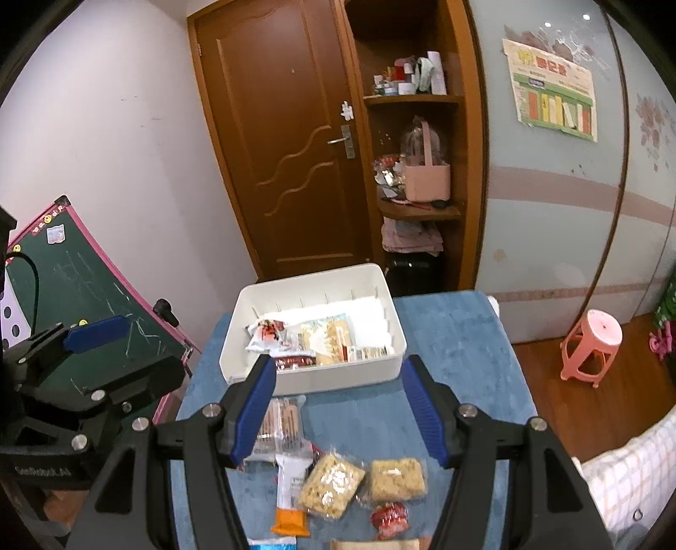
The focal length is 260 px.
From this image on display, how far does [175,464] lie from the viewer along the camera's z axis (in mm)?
325

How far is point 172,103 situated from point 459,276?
1591 mm

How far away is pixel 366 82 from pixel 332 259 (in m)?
1.13

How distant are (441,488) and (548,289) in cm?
106.3

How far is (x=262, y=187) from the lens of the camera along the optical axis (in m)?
1.44

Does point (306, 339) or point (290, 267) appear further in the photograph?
point (290, 267)

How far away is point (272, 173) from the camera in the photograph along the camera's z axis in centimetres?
137.7

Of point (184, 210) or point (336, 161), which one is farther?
point (336, 161)

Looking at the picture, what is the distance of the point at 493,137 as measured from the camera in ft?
1.90

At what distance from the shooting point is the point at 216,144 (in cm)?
124.4

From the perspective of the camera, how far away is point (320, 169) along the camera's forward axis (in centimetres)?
133.2

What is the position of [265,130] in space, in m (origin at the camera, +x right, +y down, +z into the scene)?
(-0.411, -0.905, 1.208)

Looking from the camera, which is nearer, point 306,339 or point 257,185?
point 306,339

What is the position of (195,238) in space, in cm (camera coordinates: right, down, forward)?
(-75.0, -27.7, 118.7)

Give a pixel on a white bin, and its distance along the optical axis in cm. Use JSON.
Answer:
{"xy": [237, 322], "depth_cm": 50.3}

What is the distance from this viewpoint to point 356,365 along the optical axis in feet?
1.23

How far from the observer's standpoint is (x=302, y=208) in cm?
150.7

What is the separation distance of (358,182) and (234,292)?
1007 millimetres

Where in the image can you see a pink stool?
(592, 347)
